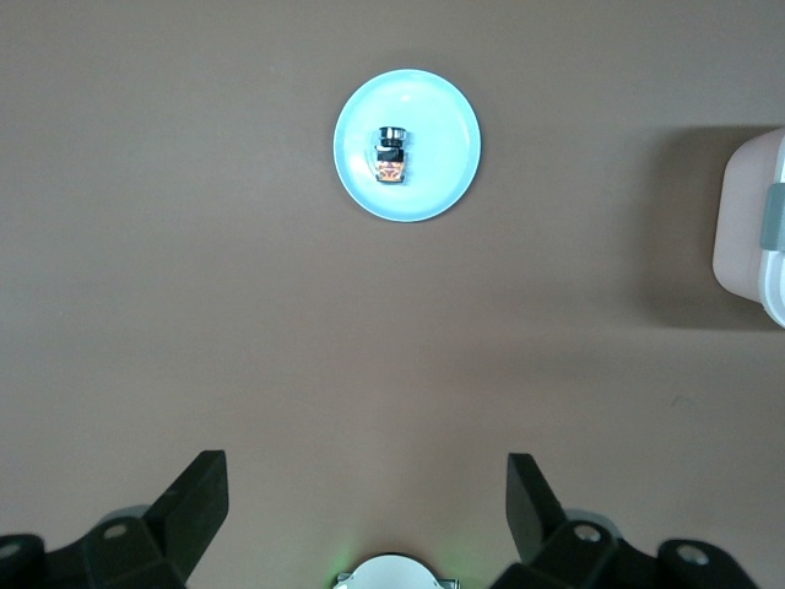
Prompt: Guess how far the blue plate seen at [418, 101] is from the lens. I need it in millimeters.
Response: 599

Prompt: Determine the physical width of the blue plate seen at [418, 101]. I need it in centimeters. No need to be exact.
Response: 19

